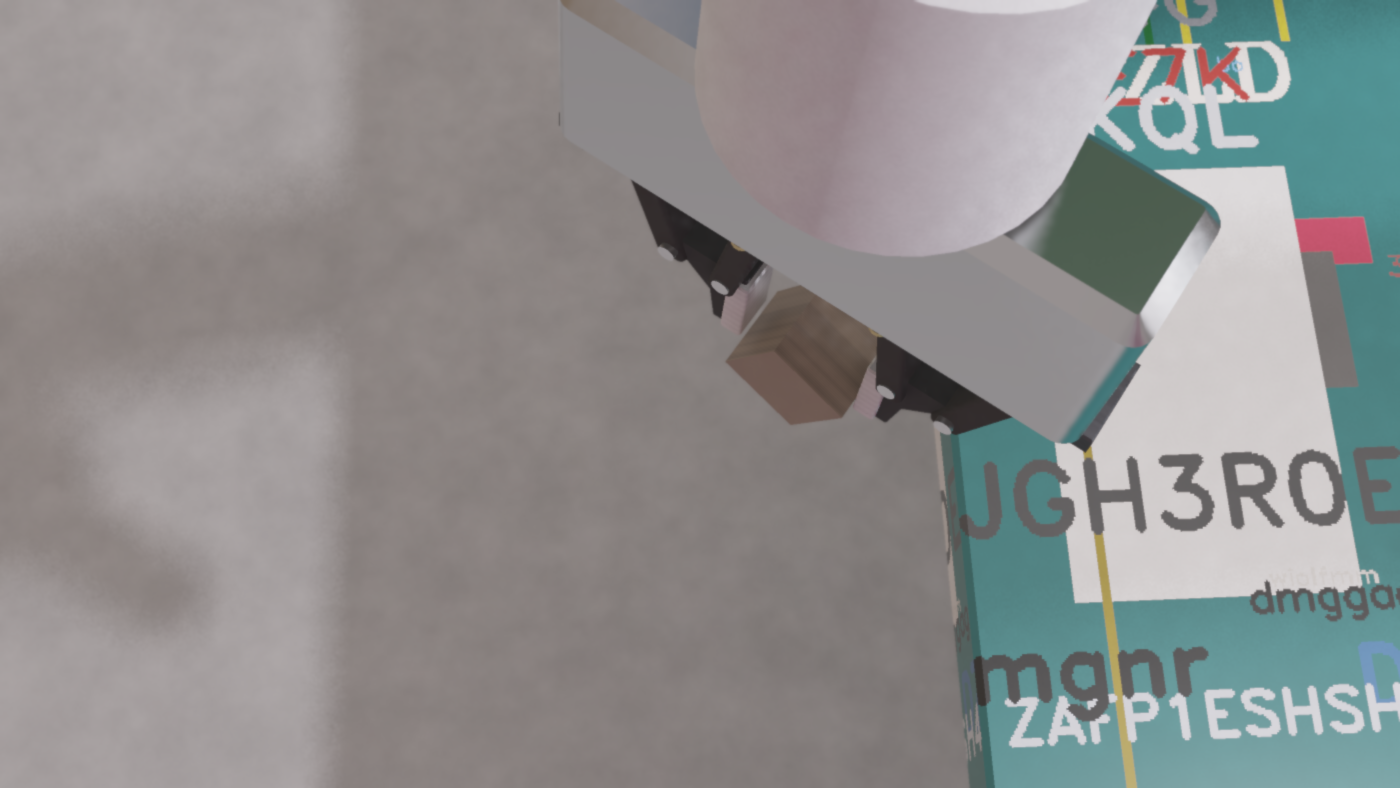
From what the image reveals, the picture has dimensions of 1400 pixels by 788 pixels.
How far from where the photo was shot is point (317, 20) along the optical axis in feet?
4.990

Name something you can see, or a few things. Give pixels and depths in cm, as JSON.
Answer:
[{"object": "cube", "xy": [805, 356], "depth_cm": 39.4}]

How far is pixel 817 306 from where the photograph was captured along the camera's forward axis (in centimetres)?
39.7

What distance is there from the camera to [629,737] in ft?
4.261

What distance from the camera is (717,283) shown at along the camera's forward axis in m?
0.388

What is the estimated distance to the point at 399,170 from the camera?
1469 millimetres

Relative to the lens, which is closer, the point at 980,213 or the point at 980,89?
the point at 980,89

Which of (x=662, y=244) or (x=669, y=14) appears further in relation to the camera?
(x=662, y=244)

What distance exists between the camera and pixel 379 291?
4.685 feet

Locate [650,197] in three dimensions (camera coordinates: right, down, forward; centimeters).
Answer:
(-1.1, -4.4, 37.7)

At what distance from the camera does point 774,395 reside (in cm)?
40.9

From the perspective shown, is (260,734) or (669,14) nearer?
(669,14)

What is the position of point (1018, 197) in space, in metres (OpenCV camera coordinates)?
(0.053, -0.032, 0.280)

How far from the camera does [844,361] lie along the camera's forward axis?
1.308ft

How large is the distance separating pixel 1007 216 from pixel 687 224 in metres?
0.118

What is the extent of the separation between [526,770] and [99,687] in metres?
0.338

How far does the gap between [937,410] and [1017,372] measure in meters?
0.061

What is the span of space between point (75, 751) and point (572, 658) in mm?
384
